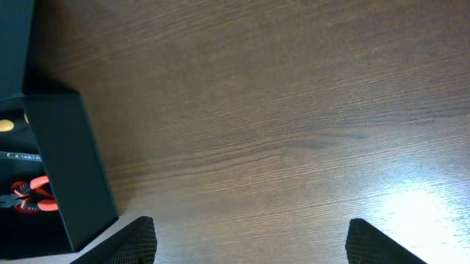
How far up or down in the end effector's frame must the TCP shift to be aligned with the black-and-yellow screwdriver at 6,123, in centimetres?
down 6.4
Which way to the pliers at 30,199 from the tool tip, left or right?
left
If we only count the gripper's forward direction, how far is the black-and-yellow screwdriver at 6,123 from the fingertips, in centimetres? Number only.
24.7
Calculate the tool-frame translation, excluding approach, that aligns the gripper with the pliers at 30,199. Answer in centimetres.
left 30.3 and down 16.8
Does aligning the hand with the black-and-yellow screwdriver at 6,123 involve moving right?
No
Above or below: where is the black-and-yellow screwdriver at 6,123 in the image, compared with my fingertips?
Above
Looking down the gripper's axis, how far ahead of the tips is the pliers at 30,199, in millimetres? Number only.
225
